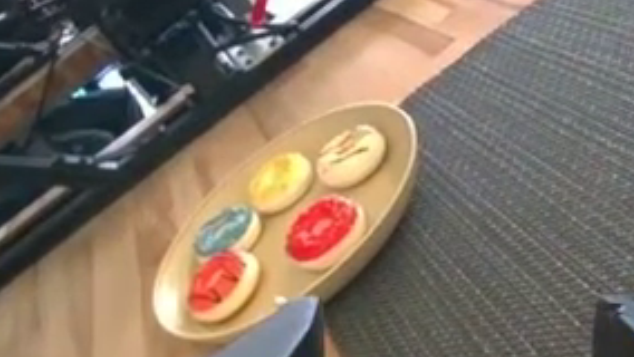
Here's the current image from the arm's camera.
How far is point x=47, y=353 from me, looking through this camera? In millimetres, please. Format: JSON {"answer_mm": 576}
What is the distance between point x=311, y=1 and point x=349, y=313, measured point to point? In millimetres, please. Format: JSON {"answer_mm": 481}
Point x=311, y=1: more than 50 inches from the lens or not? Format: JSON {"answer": false}
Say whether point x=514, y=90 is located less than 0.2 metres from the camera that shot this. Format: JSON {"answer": false}
